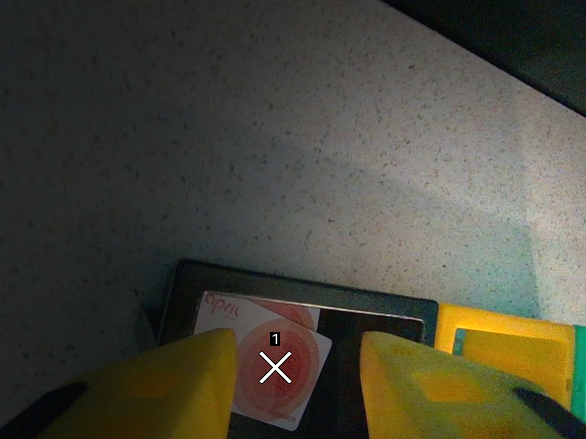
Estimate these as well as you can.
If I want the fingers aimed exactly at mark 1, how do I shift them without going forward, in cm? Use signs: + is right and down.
(-1.2, +8.8)

